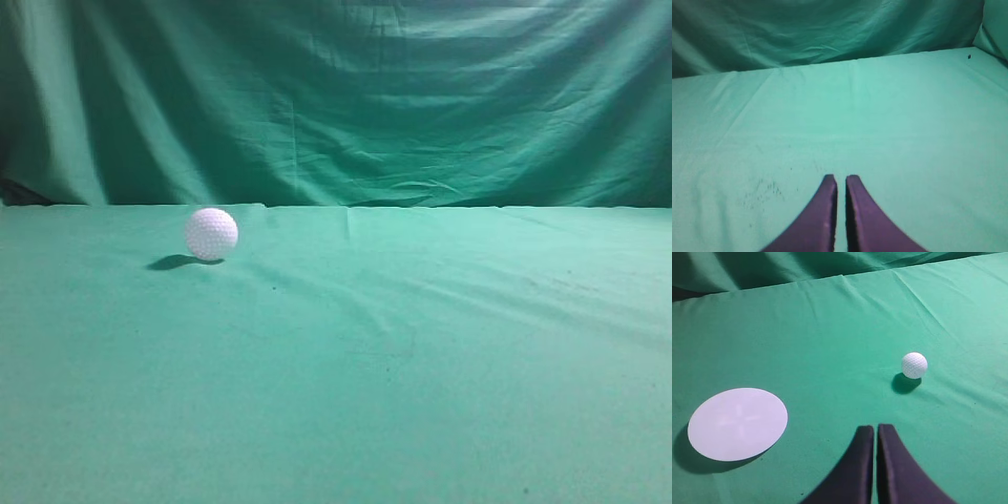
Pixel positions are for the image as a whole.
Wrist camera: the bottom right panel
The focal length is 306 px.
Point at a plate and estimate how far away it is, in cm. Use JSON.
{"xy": [737, 422], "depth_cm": 40.0}
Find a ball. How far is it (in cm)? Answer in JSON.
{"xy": [915, 365], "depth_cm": 44.2}
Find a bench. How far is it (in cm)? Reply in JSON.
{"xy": [983, 322], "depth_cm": 59.6}
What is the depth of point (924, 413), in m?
0.419
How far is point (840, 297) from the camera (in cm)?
67.4
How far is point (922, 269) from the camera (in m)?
0.783
